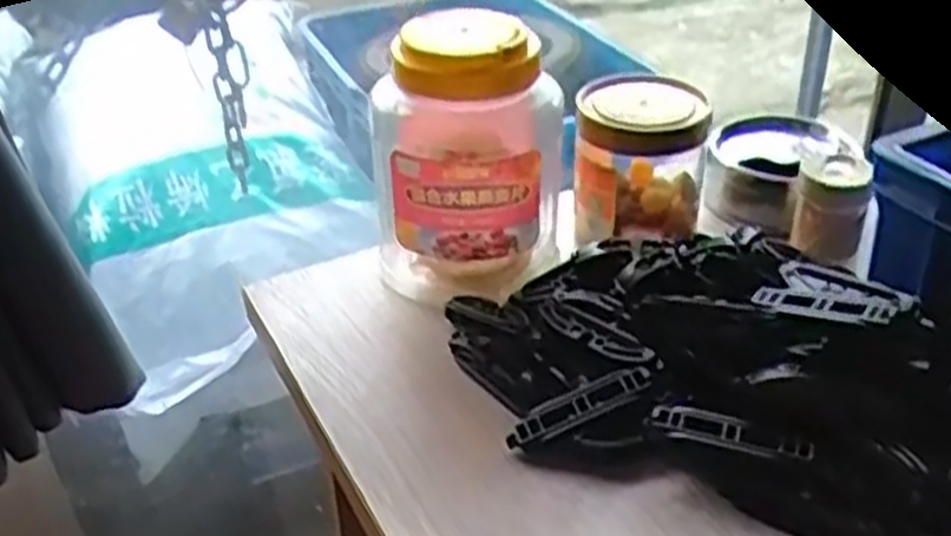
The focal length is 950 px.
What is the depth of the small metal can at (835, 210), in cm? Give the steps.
Opposite edges: (837, 150), (827, 263)
Physical span: about 7.4 cm
Span in pixels = sqrt((837 - 827)^2 + (263 - 150)^2) = 113 px
Depth = focal length * physical span / span in pixels = 950 * 7.4 / 113 = 62.2 cm
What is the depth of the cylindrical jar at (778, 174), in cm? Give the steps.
Opposite edges: (705, 158), (864, 158)
Physical span: about 11.6 cm
Span in pixels = 864 - 705 = 159 px
Depth = focal length * physical span / span in pixels = 950 * 11.6 / 159 = 69.3 cm
